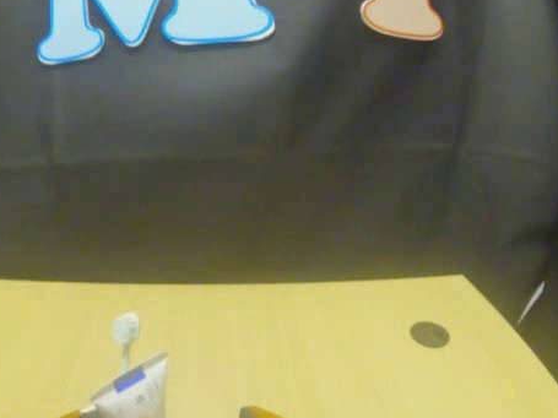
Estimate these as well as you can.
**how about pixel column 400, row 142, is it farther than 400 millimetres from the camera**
Yes.

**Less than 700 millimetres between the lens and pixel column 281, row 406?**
Yes.

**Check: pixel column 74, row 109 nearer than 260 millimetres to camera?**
No.

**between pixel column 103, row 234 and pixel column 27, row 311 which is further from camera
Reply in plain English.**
That's pixel column 103, row 234.

